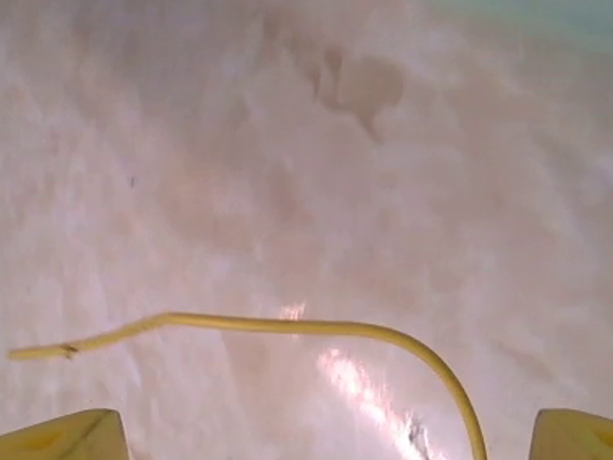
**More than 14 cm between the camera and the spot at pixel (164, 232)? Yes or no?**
yes

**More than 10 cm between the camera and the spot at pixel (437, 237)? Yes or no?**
yes

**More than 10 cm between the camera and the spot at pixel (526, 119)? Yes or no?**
yes

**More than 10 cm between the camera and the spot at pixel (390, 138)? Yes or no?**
yes

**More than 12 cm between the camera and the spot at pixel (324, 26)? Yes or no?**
yes

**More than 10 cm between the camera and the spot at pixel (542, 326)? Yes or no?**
yes

